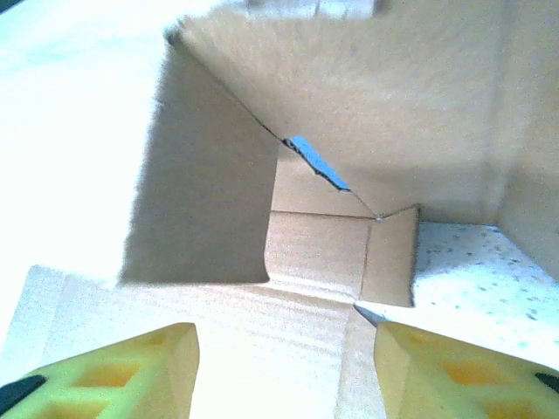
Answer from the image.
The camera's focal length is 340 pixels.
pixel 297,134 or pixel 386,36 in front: Pixel 386,36
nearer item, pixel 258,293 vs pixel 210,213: Pixel 210,213
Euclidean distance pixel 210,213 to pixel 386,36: 0.052m
